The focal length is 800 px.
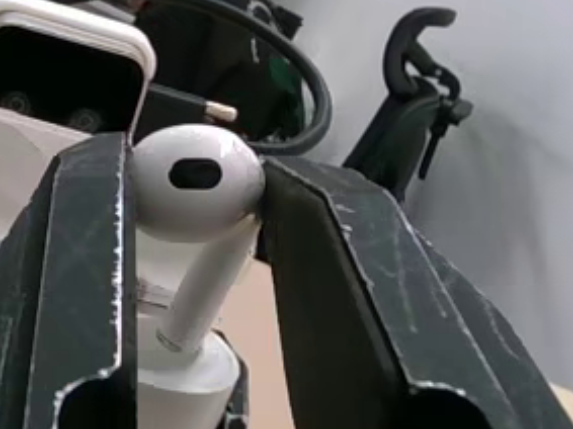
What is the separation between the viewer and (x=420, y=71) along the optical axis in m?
1.426

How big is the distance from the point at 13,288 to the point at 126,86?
131 mm

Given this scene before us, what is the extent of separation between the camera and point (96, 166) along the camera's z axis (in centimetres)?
8.3

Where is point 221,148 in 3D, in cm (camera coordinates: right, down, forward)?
(-0.8, -0.8, 10.1)

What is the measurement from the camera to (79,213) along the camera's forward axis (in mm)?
73

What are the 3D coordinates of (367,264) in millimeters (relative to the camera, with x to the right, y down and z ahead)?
(7, 4, 73)

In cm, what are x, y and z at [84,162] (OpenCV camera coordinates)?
(-2.2, -0.5, 8.4)

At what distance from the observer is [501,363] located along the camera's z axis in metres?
0.068

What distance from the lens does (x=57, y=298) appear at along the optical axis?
0.063 metres

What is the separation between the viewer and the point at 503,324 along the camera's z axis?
2.81 inches

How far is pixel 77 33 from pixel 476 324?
13.6cm

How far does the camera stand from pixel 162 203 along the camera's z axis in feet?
0.327

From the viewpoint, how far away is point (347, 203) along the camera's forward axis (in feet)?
0.265

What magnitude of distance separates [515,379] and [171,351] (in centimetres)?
7.4

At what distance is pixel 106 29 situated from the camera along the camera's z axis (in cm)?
18.4
